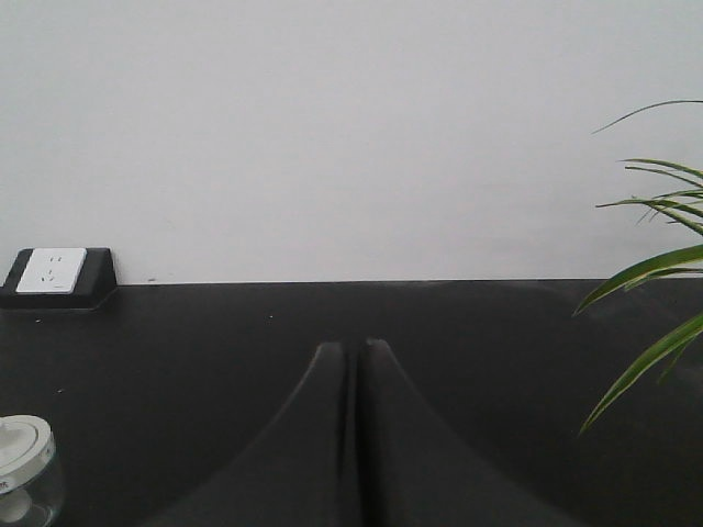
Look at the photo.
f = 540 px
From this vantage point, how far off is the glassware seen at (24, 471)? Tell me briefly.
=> That's 41.2 centimeters.
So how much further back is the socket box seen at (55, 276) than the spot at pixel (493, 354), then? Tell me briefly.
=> Roughly 15.1 centimeters.
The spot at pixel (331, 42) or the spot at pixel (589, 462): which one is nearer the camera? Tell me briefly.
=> The spot at pixel (589, 462).
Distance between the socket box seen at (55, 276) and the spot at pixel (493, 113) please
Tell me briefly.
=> roughly 72.9 centimeters
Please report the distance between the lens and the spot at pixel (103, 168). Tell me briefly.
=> Depth: 86.1 centimeters.
